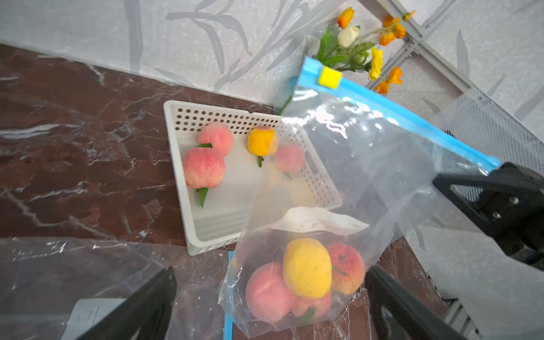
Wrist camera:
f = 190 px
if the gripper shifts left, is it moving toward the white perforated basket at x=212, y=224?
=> Yes.
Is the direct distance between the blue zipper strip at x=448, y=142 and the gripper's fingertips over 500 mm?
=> No.
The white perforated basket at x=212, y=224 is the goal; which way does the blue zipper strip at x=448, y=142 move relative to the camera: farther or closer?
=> Farther.
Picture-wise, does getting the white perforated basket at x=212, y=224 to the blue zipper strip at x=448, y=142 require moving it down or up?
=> Up.
